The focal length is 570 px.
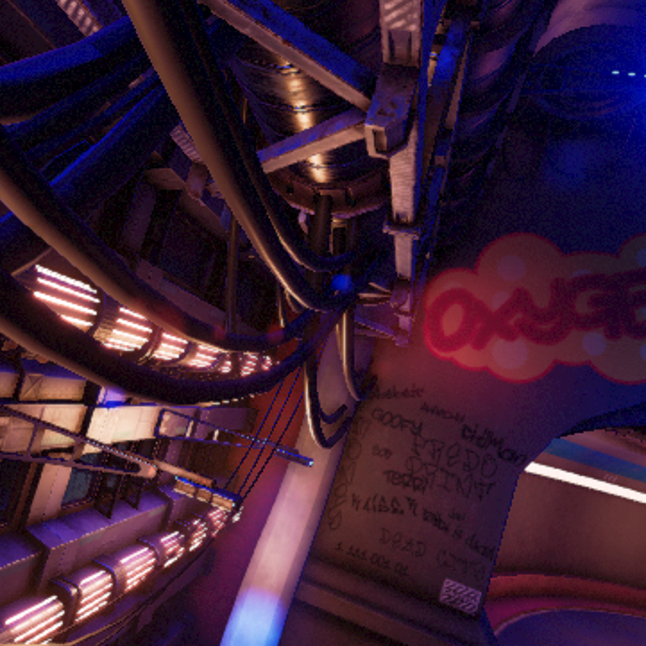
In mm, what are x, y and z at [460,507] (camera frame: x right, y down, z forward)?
(3459, 4837, 15569)

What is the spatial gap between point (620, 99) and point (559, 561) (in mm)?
37698

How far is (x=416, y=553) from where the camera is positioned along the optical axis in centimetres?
1552

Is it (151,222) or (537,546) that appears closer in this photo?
(151,222)

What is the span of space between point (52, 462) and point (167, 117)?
16.3ft

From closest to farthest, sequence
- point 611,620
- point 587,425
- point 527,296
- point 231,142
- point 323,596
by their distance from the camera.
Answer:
point 231,142
point 323,596
point 527,296
point 587,425
point 611,620

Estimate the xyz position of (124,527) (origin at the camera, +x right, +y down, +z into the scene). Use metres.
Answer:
(-4.03, 4.10, 10.95)

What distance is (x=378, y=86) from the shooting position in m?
3.07

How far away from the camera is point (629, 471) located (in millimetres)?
45273

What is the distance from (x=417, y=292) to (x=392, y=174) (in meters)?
8.67

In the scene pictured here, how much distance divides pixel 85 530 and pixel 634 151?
16.2 meters

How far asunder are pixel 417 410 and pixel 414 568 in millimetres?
4121

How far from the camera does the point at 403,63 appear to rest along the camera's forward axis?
3052mm

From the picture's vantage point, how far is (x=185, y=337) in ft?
9.37

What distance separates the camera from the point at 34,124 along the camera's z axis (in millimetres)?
1706

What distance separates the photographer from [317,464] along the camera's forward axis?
14394mm

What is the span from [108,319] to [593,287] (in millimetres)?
13083

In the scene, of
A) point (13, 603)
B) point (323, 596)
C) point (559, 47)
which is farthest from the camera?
point (323, 596)

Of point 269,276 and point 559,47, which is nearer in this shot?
point 559,47

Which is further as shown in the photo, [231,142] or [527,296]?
[527,296]

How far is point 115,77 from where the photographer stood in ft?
6.71

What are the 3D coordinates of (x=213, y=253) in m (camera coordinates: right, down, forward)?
(-2.65, -1.64, 13.29)

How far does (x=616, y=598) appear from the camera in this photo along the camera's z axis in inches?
1813
